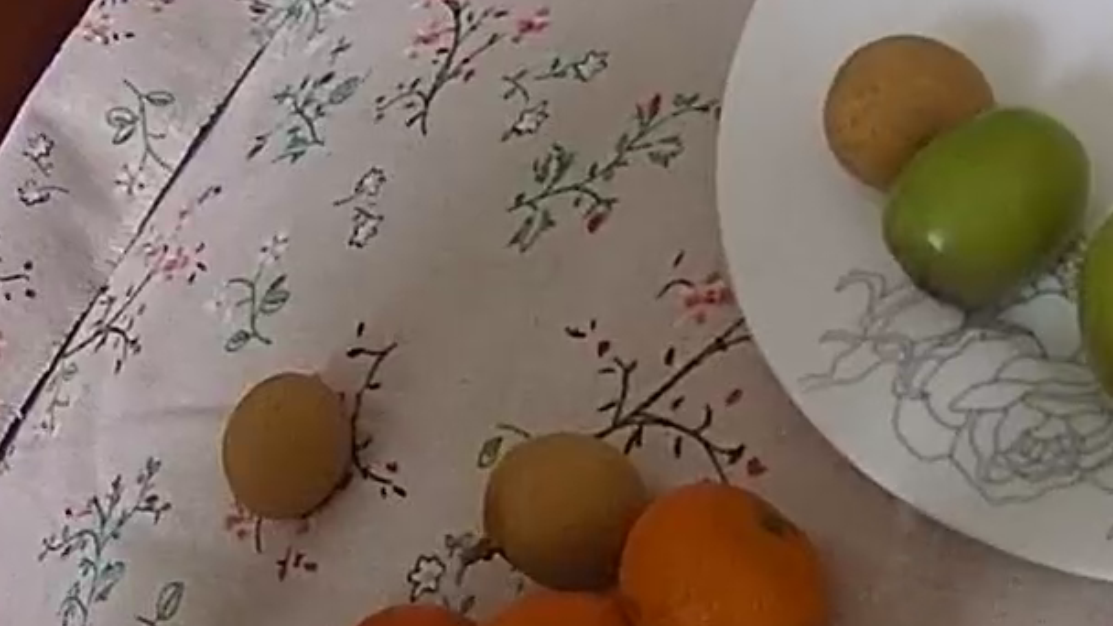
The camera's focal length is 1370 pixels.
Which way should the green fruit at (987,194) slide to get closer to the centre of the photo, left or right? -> left
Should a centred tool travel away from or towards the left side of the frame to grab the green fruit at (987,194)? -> away from
